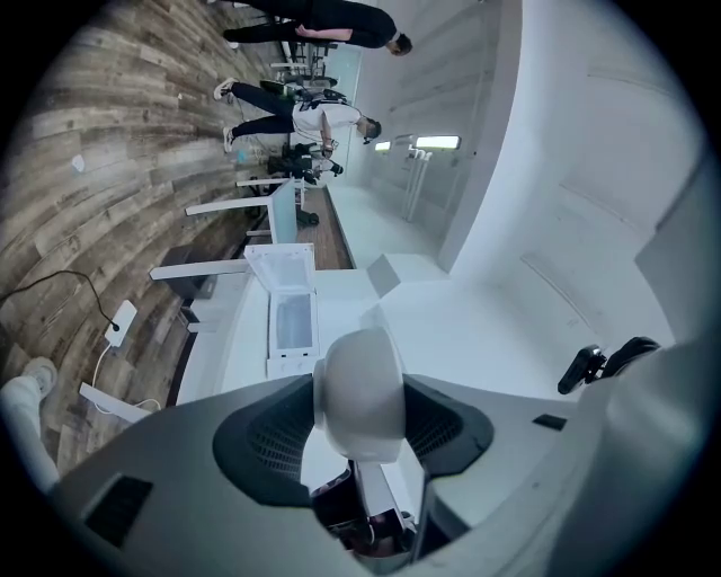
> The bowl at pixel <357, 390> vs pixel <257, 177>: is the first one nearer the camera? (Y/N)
Y
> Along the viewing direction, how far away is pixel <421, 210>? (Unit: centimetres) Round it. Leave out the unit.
292
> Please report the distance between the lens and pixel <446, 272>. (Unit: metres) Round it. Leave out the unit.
1.37
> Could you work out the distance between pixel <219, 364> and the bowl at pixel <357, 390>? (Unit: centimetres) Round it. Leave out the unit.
46
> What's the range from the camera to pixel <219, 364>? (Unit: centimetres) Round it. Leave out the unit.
34
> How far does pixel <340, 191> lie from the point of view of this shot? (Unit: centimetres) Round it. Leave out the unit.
409
